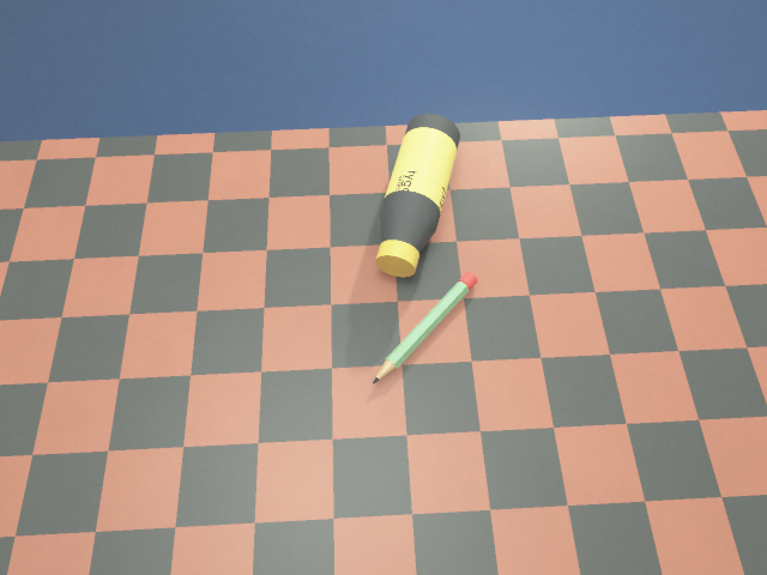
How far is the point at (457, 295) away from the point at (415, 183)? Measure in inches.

roughly 3 in

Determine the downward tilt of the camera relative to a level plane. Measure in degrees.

roughly 64°

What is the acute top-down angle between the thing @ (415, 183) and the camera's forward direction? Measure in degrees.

roughly 15°

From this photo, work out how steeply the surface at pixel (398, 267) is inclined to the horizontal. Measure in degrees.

roughly 90°

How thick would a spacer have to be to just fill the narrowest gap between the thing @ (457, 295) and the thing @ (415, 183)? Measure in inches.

roughly 1 in

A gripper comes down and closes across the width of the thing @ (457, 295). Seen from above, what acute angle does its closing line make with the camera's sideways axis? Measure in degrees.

roughly 42°

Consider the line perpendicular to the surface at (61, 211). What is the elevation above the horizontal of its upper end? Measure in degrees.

roughly 90°

